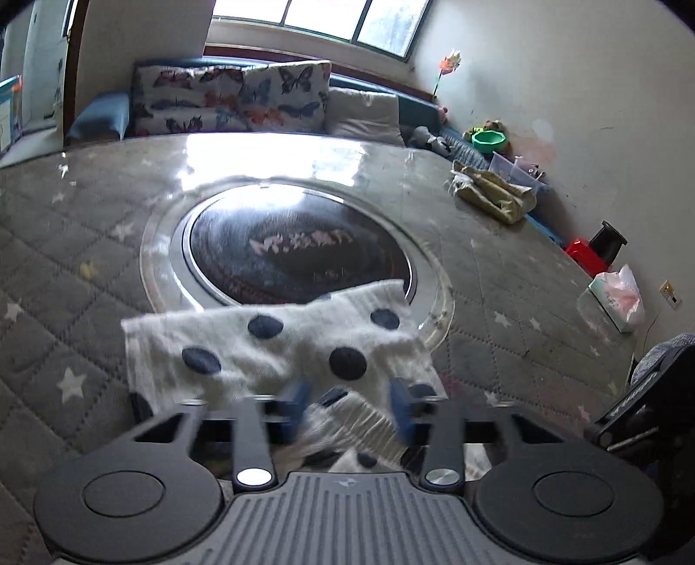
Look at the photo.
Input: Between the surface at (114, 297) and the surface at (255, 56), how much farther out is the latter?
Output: approximately 139.5 cm
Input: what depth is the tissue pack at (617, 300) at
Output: approximately 46.9 cm
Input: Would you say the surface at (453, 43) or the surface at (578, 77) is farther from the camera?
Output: the surface at (453, 43)
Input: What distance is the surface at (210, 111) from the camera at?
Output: approximately 132.7 cm
